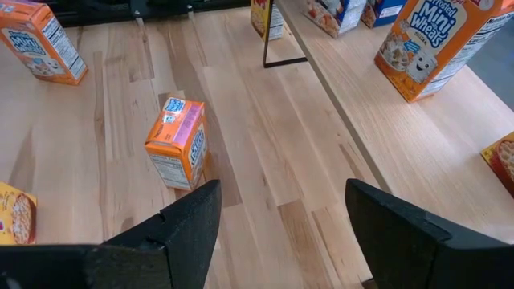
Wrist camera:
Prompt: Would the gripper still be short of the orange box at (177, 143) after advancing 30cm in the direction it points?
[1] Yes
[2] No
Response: 2

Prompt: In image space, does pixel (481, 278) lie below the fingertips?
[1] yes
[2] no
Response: 1

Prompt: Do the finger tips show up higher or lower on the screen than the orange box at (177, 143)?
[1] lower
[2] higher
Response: 1

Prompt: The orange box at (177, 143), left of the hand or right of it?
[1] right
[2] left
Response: 2

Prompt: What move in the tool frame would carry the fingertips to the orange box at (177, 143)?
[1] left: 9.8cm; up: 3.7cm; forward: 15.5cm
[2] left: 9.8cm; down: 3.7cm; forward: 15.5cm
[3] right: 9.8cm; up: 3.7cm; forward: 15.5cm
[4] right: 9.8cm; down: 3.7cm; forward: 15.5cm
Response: 2

